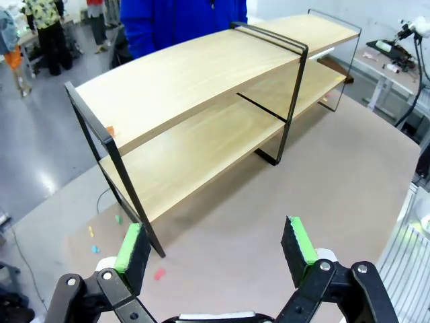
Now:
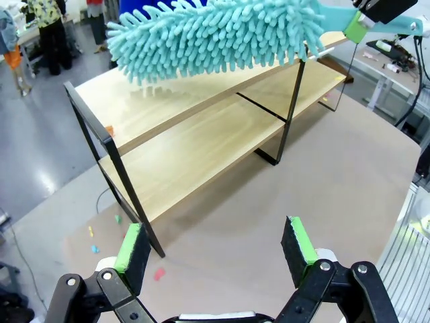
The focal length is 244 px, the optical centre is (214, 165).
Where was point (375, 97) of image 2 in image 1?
[375, 98]
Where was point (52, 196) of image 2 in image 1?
[52, 197]
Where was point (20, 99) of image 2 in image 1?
[20, 99]
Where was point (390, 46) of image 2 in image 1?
[389, 46]
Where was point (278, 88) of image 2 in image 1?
[278, 88]
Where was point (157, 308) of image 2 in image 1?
[157, 308]
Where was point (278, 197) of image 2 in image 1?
[278, 197]
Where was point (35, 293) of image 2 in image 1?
[35, 293]
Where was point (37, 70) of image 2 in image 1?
[38, 70]
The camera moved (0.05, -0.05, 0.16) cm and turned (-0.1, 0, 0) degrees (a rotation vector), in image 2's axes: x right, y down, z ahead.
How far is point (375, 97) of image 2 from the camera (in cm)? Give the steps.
Same point in image 1: (375, 98)
Lens distortion: too large to triangulate
Depth ≈ 150.1 cm
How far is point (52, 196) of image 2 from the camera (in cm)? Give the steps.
Same point in image 1: (52, 197)
Lens distortion: too large to triangulate
Depth ≈ 137.9 cm
